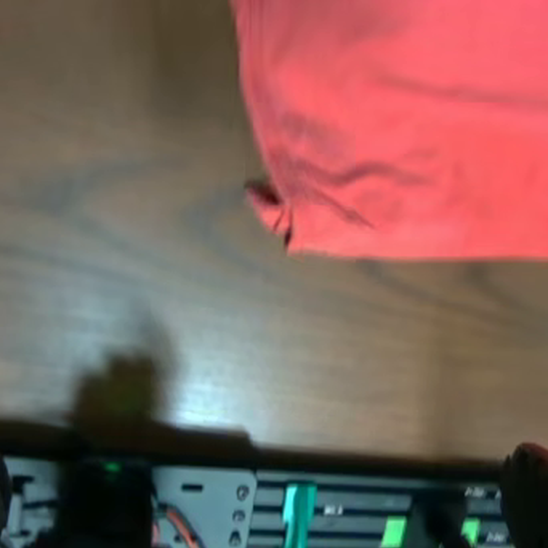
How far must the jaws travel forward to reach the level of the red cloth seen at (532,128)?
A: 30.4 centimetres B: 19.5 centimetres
A

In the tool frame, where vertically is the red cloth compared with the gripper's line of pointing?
1.3 centimetres up

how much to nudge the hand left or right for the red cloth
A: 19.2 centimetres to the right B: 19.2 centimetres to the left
A

